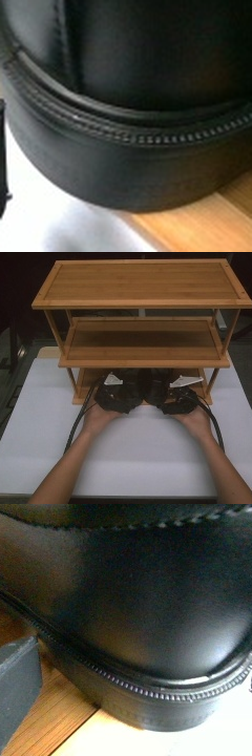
depth reading for the point at (x=227, y=229):
12 centimeters
the point at (x=66, y=234) depth value:
13 centimeters
viewer distance to the point at (x=154, y=192):
11 centimeters
the point at (x=234, y=106) depth estimate:
10 centimeters
measured depth of the point at (x=240, y=190):
13 centimeters
